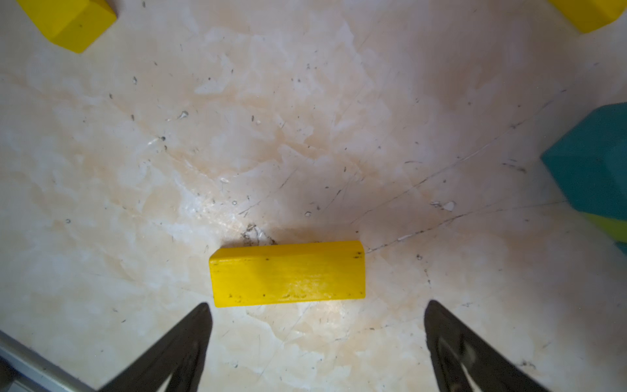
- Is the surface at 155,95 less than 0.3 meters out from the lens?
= Yes
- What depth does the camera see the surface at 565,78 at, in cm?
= 12.8
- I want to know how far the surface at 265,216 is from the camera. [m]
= 0.138
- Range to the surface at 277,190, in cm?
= 13.6
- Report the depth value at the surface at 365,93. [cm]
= 12.8
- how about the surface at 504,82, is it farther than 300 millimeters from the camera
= No
